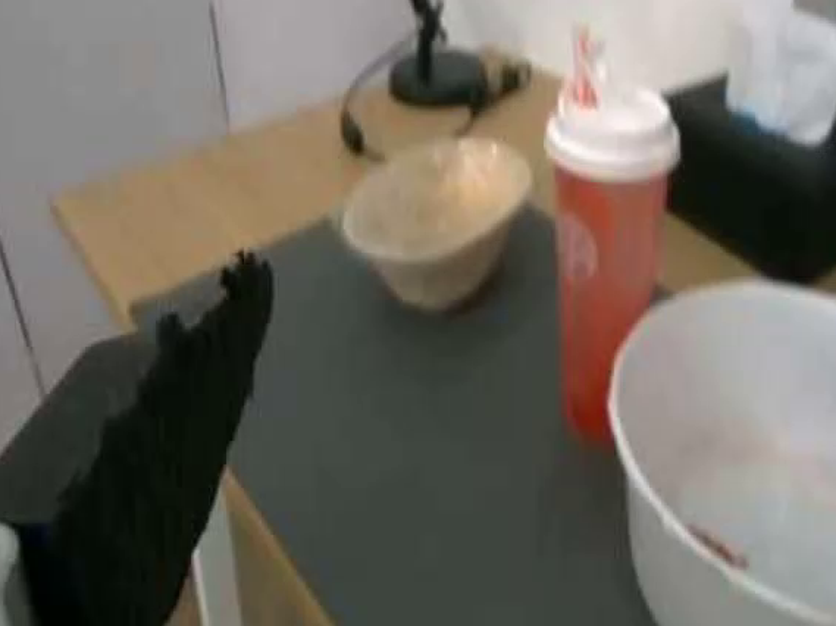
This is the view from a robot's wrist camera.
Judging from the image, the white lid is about 8.5 centimetres long.
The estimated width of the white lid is 5.9 centimetres.
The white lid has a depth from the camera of 44.7 centimetres.
